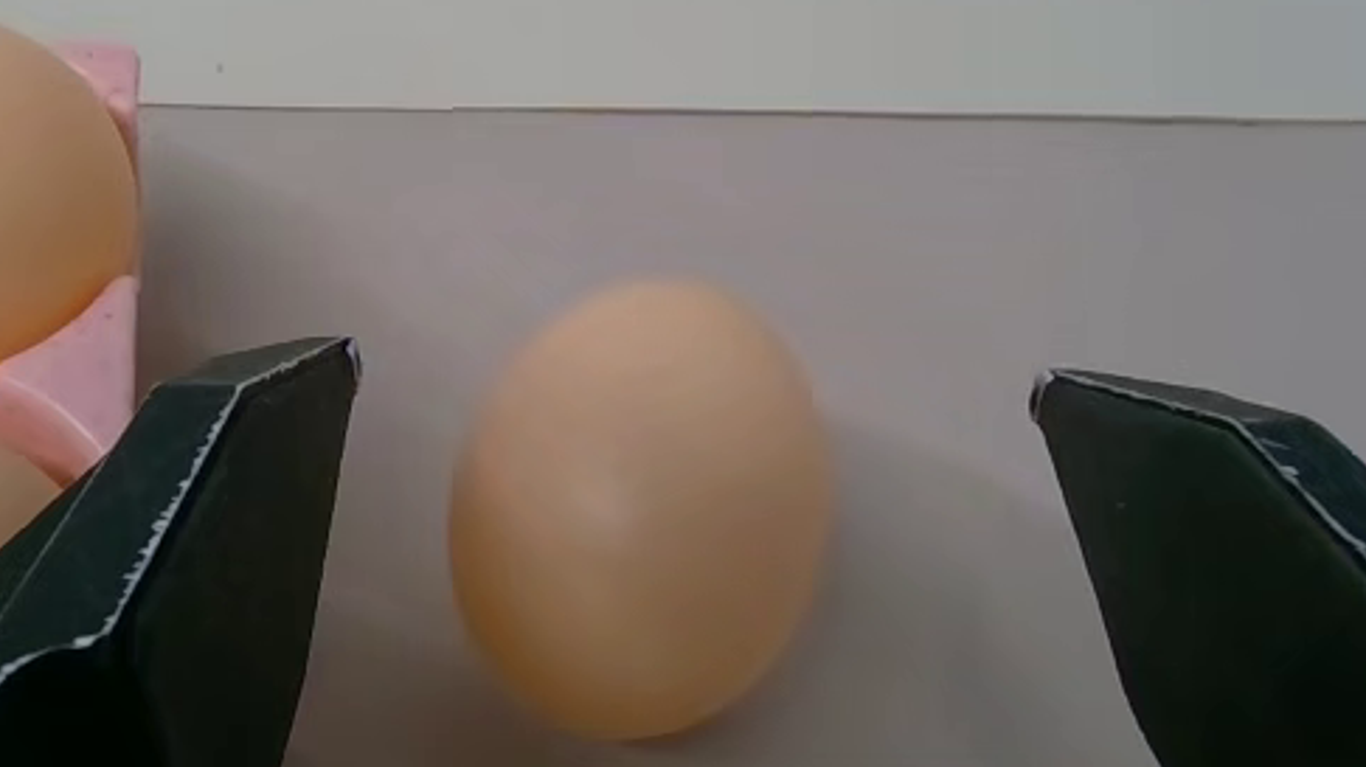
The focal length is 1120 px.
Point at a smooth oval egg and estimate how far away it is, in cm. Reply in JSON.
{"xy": [639, 501], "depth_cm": 9.8}
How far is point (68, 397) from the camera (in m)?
0.107
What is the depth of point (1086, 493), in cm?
9.5
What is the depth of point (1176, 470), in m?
0.079
